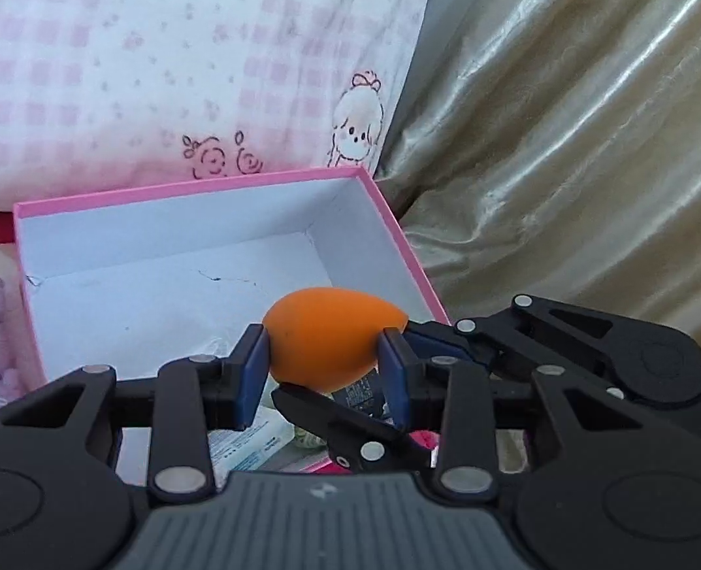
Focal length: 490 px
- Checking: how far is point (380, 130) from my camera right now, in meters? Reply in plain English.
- The estimated depth of point (380, 130) from the camera is 0.538 m.
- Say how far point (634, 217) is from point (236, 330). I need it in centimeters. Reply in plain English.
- The segment joining point (634, 217) and point (236, 330) has a length of 51.1 cm.
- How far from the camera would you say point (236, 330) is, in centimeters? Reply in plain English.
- The z-distance from the camera to point (236, 330) is 40.1 cm.
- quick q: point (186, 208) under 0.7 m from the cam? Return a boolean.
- true
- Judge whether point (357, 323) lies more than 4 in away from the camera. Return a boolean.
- true
